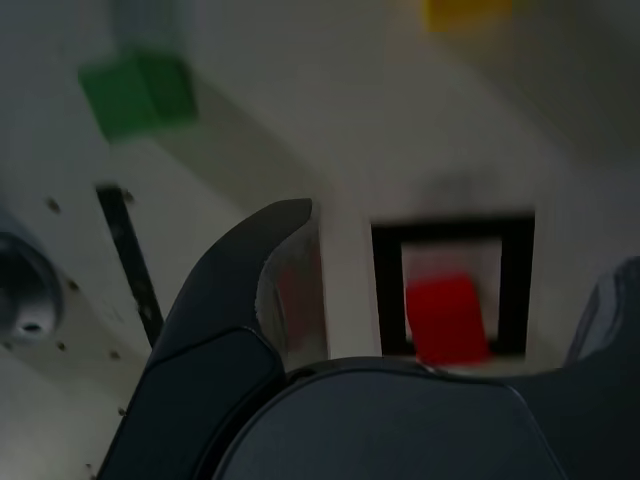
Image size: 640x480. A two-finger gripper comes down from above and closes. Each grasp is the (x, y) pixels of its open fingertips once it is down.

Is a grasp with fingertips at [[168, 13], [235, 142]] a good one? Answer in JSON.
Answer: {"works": false, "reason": "slips"}

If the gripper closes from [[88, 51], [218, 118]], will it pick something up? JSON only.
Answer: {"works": true}

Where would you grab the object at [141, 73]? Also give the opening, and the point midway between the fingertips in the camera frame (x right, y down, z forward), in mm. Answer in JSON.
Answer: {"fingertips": [[132, 144], [181, 51]], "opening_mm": 67, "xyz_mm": [-98, -85, 234]}

